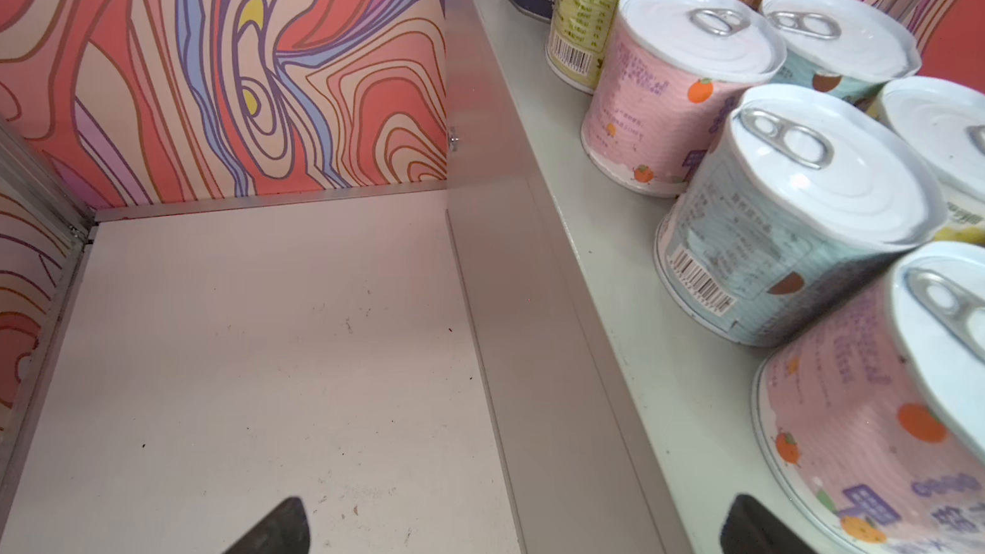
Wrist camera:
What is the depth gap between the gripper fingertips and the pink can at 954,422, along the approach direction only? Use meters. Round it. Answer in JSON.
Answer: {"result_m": 0.01}
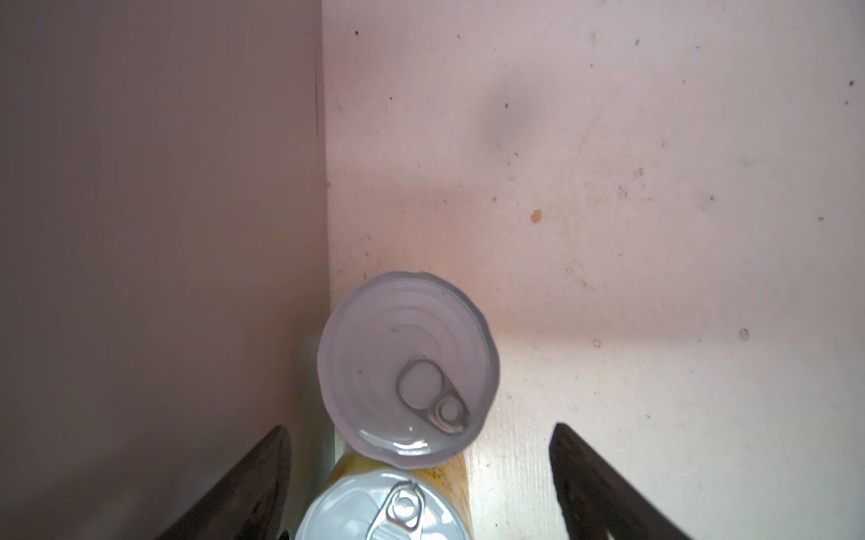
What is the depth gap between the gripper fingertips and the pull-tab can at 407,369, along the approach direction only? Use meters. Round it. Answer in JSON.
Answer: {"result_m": 0.03}
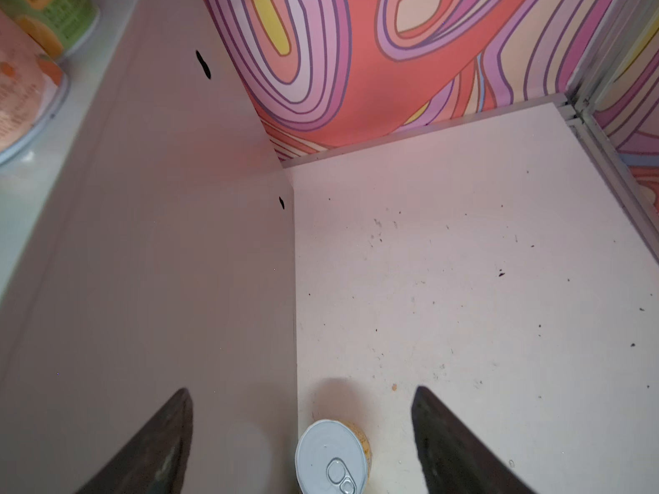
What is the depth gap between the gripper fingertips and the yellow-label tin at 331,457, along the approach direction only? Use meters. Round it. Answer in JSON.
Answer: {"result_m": 0.10}
